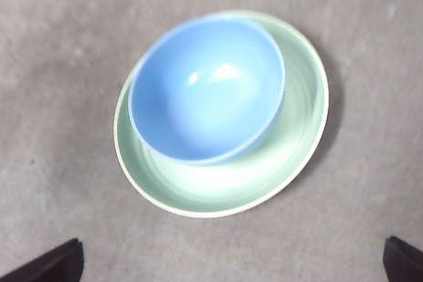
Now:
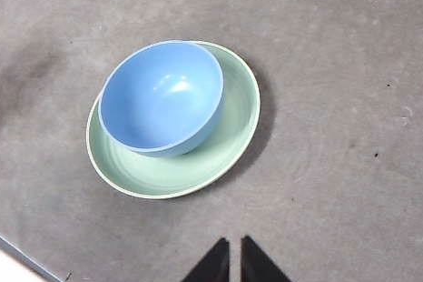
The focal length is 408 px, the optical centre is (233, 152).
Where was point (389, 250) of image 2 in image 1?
[351, 217]
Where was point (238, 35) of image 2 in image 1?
[151, 17]
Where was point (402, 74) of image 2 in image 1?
[332, 20]
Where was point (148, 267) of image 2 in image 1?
out of view
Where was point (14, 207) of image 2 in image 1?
out of view
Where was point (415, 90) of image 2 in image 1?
[348, 35]
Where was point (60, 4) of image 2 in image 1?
out of view
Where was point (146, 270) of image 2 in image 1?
out of view
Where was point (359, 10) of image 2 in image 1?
out of view
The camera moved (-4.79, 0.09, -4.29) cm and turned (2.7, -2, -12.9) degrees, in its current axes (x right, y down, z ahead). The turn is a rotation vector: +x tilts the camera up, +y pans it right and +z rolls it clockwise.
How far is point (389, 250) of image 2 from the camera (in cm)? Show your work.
Match in image 1: (351, 217)
Lens distortion: small
With the camera's turn undone = (351, 217) rotated by (-2.7, 2, 12.9) degrees = (348, 264)
Shift in x = 348 - 389 = -41 px
Pixels from centre = 348 - 233 = 115 px
Depth = (focal length × move right - pixels from centre × move ahead) / shift = (408 × (-4.79) - 115 × (-4.29)) / (-41) = (-1954.32 - (-493.35)) / (-41) = -1460.97 / (-41) = 35.6 cm
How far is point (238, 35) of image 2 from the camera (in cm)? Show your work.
Match in image 1: (151, 17)
Lens distortion: small
With the camera's turn undone = (151, 17) rotated by (-2.7, 2, 12.9) degrees = (196, 26)
Shift in x = 196 - 238 = -42 px
Pixels from centre = 196 - 233 = -37 px
Depth = (focal length × move right - pixels from centre × move ahead) / shift = (408 × (-4.79) - (-37) × (-4.29)) / (-42) = (-1954.32 - 158.73) / (-42) = -2113.05 / (-42) = 50.3 cm
